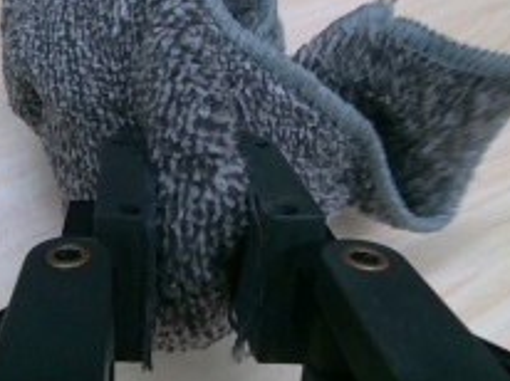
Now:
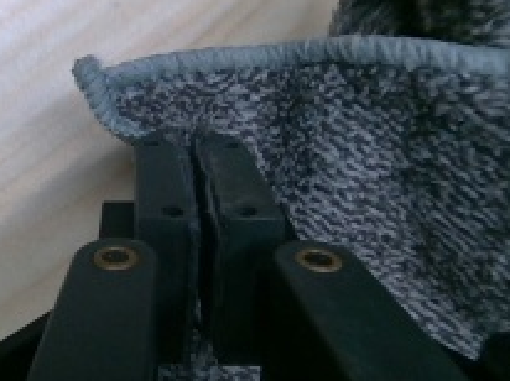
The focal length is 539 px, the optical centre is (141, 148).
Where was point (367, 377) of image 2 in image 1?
on the gripper
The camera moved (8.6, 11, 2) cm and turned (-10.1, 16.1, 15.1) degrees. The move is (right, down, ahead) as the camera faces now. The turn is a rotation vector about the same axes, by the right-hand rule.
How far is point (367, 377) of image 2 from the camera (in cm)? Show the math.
Same point in image 1: it moves with the camera, so can't triangulate
Depth ≈ 5.2 cm
